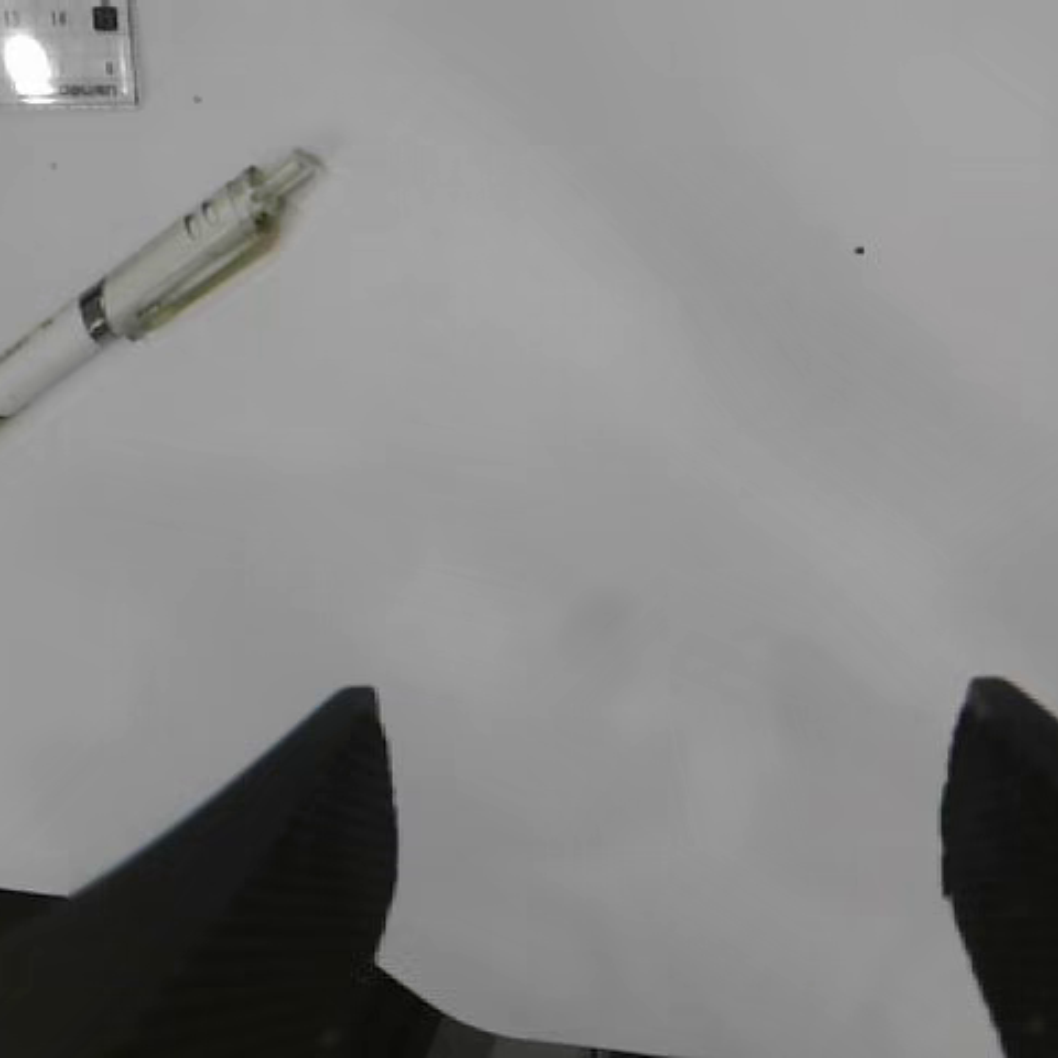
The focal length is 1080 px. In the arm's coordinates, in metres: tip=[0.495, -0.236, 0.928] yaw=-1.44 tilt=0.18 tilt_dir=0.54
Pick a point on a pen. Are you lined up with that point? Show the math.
Pen: pixel (230, 230)
Spot straight below the gripper: (692, 443)
Gap right in the image ≈ -0.103 m
Gap up in the image ≈ 0.048 m
Image right, in the arm's axes = (cos(yaw), sin(yaw)) = (cos(-1.44), sin(-1.44)) = (0.130, -0.991)
Image up, in the arm's axes = (-sin(yaw), cos(yaw)) = (0.991, 0.130)
Move = gap right × image right + gap up × image up = -0.103 × (0.130, -0.991) + 0.048 × (0.991, 0.130) = (0.034, 0.108) m
Goal = tip + move = (0.495, -0.236) + (0.034, 0.108) = (0.529, -0.128) m
Length of the move = √(0.034² + 0.108²) = 0.113 m
Lined up (within 0.02 m)? 0.113 ≥ 0.02, so no
